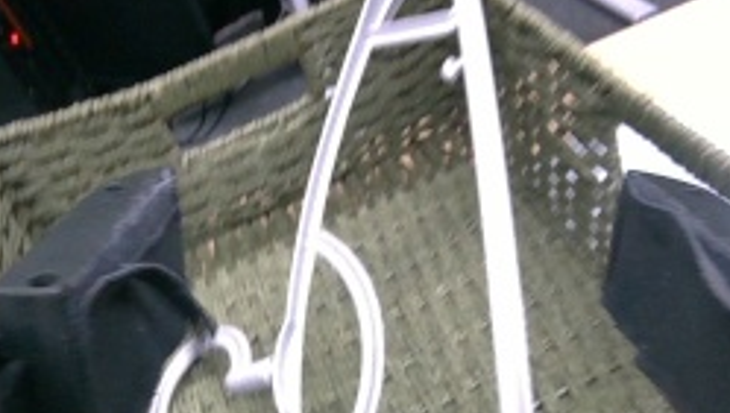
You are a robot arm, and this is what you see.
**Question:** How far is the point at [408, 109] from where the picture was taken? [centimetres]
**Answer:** 38.1 cm

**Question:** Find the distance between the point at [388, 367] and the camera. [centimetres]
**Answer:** 29.5 cm

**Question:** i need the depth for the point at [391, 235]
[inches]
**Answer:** 13.9 in

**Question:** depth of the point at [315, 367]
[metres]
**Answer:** 0.303 m

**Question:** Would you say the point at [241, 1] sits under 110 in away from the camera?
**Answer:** yes

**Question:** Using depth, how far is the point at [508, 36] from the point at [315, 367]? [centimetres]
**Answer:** 17.8 cm

